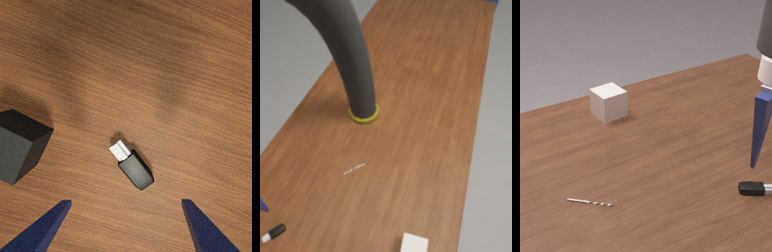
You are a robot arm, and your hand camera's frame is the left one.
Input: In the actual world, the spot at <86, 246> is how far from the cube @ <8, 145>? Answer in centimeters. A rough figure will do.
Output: Around 13 cm.
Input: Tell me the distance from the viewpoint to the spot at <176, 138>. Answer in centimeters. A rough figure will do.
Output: Around 17 cm.
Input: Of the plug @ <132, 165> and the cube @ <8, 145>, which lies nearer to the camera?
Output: The cube.
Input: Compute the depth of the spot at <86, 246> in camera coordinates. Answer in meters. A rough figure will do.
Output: Around 0.20 m.
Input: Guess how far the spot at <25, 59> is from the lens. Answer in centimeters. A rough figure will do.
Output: Around 16 cm.
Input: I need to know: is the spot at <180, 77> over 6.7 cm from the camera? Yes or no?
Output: Yes.
